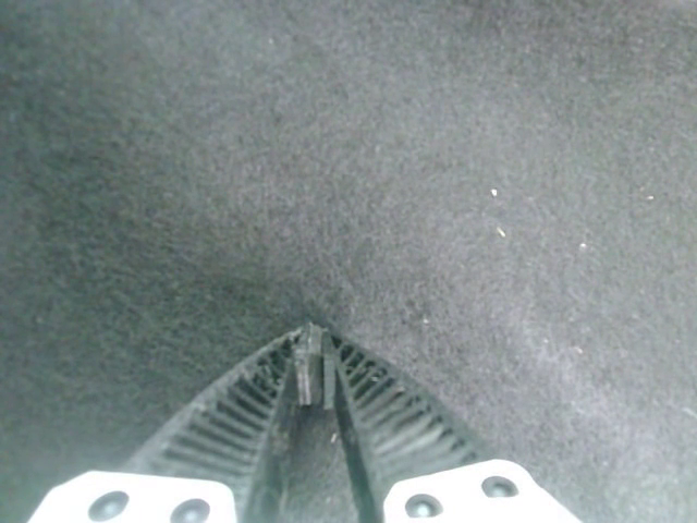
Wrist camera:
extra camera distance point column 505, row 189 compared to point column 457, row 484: 2.5in
